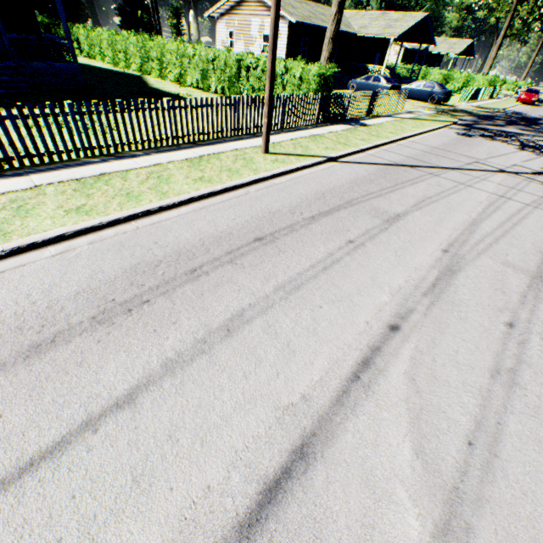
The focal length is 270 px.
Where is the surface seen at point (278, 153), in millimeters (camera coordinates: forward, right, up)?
(8812, 234, 3842)

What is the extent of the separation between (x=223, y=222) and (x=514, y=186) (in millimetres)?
9625

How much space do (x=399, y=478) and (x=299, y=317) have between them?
6.21 feet

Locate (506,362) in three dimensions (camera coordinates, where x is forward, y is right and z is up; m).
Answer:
(3.37, 2.91, -1.13)

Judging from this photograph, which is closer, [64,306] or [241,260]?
[64,306]

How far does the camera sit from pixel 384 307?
12.9 feet

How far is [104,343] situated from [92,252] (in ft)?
6.25

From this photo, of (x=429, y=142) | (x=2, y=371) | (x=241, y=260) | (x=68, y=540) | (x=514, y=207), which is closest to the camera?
(x=68, y=540)

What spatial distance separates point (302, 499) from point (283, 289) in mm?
2423

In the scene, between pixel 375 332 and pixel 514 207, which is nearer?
pixel 375 332

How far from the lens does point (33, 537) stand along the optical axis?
6.17 ft

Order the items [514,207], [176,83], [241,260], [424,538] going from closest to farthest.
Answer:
[424,538], [241,260], [514,207], [176,83]

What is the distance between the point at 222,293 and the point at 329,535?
2708mm

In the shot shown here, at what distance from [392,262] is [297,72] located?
1201 centimetres

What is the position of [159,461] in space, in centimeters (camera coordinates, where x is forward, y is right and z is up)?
(228, -94, -159)

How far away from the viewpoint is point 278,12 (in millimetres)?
6539

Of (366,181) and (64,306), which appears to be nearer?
(64,306)

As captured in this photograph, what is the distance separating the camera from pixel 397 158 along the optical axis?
10.1 m

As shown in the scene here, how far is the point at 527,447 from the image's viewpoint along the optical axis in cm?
262

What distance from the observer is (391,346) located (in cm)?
340

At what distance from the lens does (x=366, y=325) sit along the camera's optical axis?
3.64 m

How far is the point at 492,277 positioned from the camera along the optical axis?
15.7ft

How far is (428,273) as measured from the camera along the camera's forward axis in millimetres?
4664
